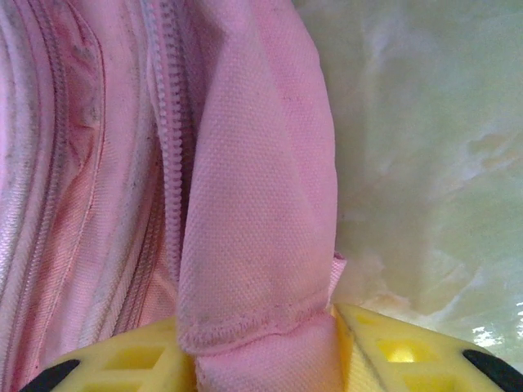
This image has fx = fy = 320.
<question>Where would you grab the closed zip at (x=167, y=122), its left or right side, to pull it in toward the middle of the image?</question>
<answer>right</answer>
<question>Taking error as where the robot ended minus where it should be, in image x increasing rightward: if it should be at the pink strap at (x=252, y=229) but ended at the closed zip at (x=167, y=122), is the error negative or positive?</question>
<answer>negative</answer>
